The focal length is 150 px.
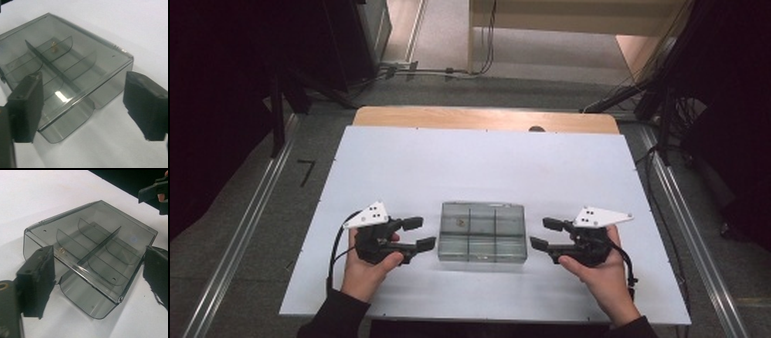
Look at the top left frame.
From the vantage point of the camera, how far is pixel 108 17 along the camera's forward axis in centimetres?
31.6

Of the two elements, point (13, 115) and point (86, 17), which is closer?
point (13, 115)

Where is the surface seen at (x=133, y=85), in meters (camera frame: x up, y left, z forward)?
(-0.001, -0.030, 0.095)

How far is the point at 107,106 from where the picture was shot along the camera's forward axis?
0.614 ft

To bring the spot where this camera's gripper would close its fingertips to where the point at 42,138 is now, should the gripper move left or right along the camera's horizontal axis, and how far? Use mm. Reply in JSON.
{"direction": "left", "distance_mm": 48}

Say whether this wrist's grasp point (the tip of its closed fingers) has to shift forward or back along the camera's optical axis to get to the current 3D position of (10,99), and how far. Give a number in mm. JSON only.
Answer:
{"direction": "back", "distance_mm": 44}

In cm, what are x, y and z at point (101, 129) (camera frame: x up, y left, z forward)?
(-5.0, -1.9, 16.8)

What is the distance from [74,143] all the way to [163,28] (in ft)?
0.788

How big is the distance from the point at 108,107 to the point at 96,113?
16mm

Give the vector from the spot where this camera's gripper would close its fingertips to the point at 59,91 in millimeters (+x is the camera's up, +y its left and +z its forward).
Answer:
(-4, 34, 92)

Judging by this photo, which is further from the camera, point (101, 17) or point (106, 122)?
point (101, 17)

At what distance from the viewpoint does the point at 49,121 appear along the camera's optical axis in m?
0.132

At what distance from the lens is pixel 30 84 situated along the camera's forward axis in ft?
0.266

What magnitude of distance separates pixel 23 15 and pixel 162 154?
410 millimetres

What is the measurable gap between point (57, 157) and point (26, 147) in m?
0.039

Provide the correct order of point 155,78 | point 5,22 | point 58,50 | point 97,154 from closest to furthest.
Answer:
1. point 97,154
2. point 155,78
3. point 58,50
4. point 5,22

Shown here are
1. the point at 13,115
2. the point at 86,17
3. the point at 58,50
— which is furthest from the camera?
the point at 86,17

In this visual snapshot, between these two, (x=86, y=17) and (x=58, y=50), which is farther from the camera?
(x=86, y=17)

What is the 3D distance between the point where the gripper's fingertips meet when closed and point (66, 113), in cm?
3.7

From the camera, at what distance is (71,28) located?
0.234 meters

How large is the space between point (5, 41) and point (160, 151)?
0.831ft

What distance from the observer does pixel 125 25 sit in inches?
11.44

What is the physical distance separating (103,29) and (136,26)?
0.058 metres

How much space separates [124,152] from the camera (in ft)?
0.495

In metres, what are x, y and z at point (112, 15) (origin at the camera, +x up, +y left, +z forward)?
(0.144, -0.058, 0.321)

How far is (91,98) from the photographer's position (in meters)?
0.155

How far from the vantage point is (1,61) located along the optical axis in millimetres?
245
